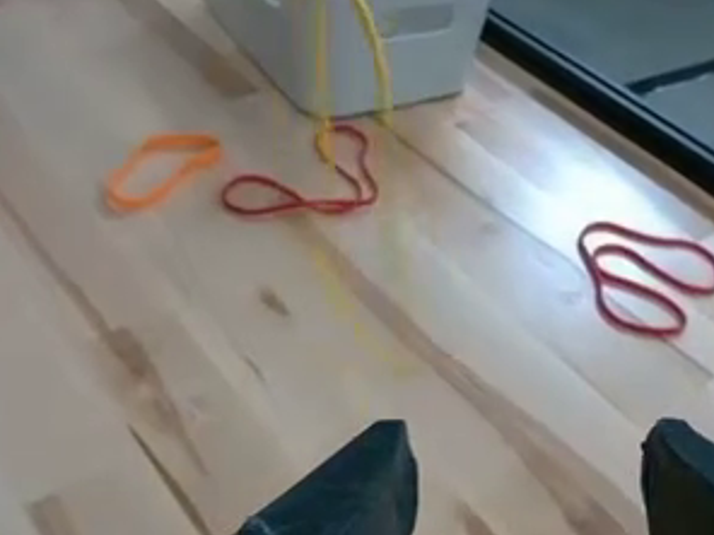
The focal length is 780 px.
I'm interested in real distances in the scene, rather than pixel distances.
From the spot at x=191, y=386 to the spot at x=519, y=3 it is 269 centimeters.
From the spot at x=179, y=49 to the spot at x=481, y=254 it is 26 centimeters.
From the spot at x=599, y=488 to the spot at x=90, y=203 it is 28 centimeters.
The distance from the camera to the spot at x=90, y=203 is 42 centimeters.
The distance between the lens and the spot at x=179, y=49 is 54 centimeters.
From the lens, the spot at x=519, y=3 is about 276 centimeters away.
